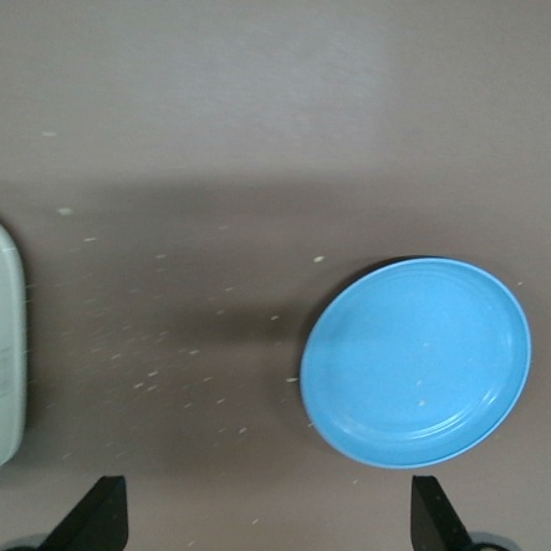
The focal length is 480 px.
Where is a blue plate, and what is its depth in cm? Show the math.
Position in the image: (414, 370)
Edge pixels: (332, 445), (498, 280)
Size in pixels = √((498 - 332)² + (445 - 280)²) = 234 px
Physical size ≈ 19.9 cm
Distance from the camera = focal length × physical size / size in pixels = 480 × 19.9 / 234 = 40.8 cm
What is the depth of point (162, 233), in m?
0.374
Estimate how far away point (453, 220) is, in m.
0.393
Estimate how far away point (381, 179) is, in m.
0.376
